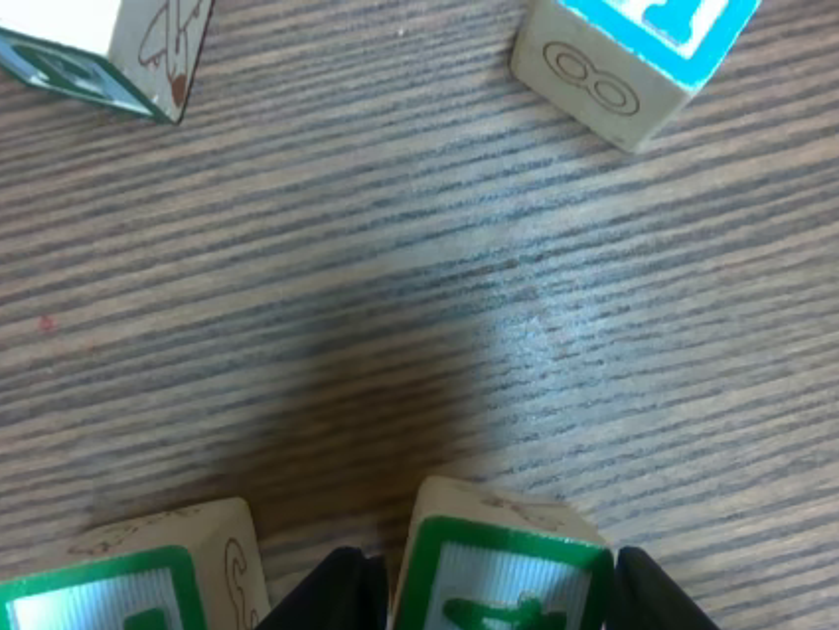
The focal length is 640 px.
Fingertips: closer than 0.039 metres to the cube near [109, 629]?
A: No
B: Yes
Answer: A
